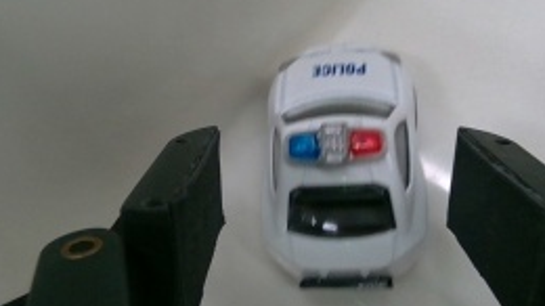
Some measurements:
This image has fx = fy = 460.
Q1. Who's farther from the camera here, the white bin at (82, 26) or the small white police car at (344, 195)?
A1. the small white police car

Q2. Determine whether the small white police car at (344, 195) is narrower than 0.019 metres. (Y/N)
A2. N

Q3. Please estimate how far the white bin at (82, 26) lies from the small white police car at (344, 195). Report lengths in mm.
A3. 71 millimetres

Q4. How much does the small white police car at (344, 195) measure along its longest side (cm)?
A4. 6.6 centimetres

